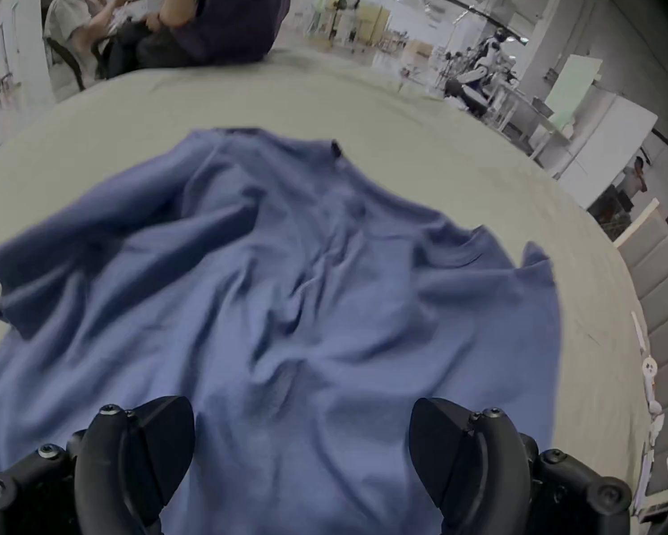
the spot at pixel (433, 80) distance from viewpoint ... 3503 millimeters.
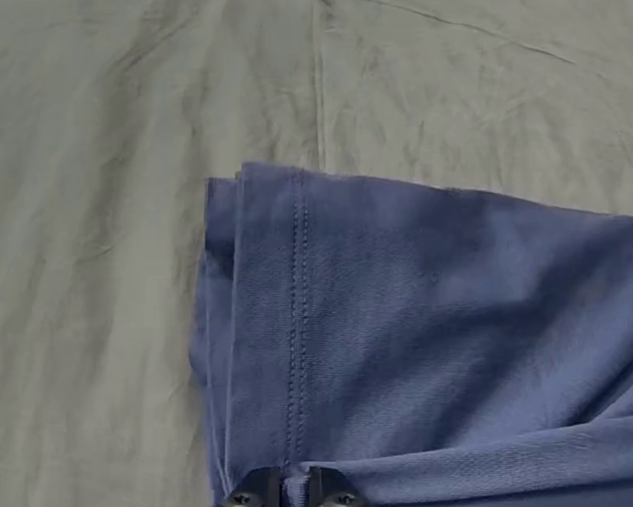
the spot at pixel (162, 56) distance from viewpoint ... 202 millimeters.
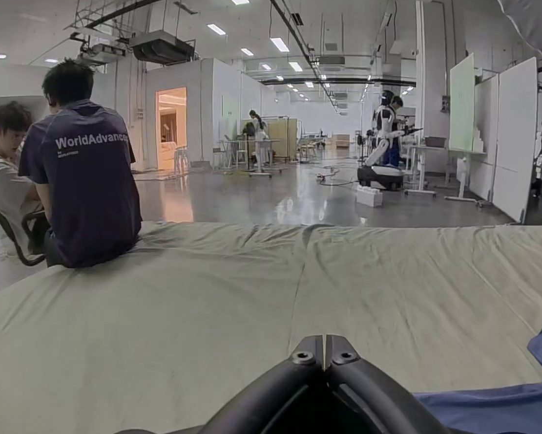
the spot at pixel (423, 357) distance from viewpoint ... 365 millimeters.
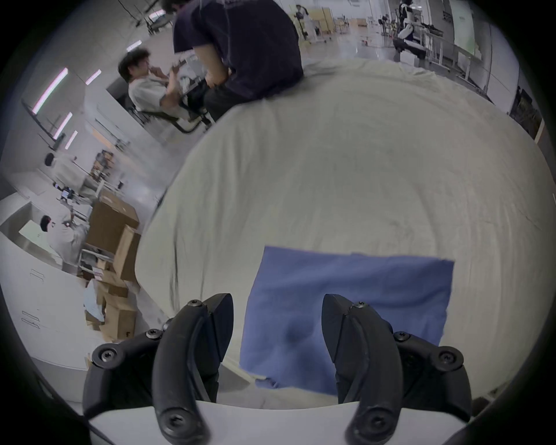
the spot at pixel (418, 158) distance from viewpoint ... 217 millimeters.
